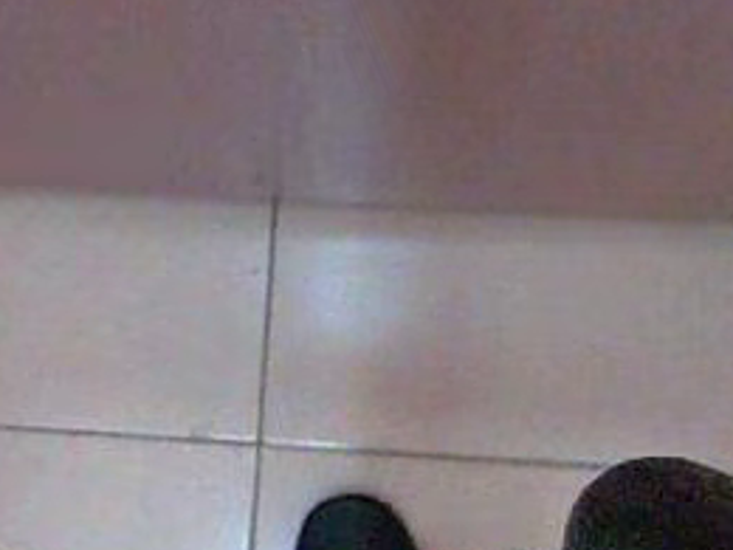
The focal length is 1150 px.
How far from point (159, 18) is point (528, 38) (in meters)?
0.133

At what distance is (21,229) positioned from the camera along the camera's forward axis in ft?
2.196

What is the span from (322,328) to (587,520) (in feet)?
1.840

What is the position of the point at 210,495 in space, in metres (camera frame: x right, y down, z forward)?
(-0.090, 0.127, 0.647)

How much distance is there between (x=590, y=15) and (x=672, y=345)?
29.3 centimetres

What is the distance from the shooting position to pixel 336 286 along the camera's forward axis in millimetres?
665

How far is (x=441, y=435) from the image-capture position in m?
0.651

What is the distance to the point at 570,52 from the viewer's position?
442mm

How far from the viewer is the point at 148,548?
642 mm

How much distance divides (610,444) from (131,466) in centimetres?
27.0

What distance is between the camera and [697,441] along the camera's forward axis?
25.75 inches

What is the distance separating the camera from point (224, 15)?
1.379 ft

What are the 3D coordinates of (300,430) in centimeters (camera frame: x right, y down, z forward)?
(-3.9, 8.9, 65.3)

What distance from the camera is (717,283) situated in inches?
26.19

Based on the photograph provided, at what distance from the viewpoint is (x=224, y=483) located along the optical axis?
2.126ft

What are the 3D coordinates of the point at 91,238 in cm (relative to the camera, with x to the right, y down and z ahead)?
(-16.4, -2.2, 66.8)
